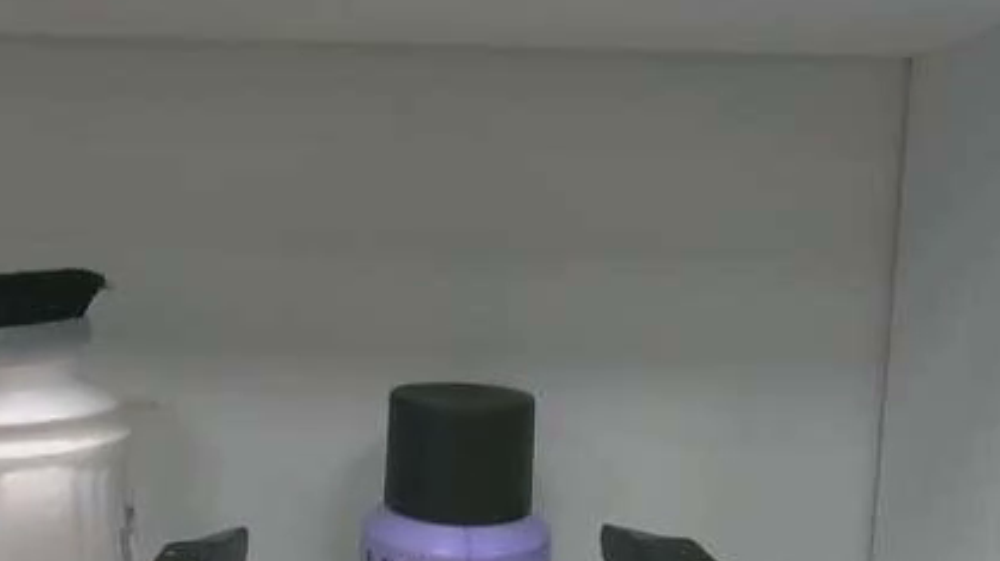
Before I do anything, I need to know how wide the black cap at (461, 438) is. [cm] 3.3 centimeters
